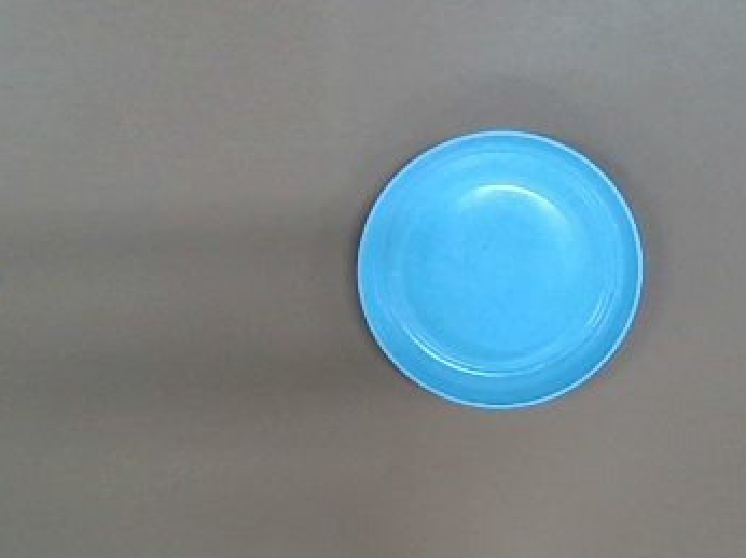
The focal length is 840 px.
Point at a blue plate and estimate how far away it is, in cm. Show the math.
Position in the image: (501, 248)
Edge pixels: (358, 270), (641, 270)
Apparent size = 641 − 358 = 283 px
Real size ≈ 19.6 cm
Distance = focal length × real size ÷ apparent size = 840 × 19.6 ÷ 283 = 58.2 cm
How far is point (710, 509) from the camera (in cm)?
64.3
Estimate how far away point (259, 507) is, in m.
0.658
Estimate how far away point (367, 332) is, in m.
0.620
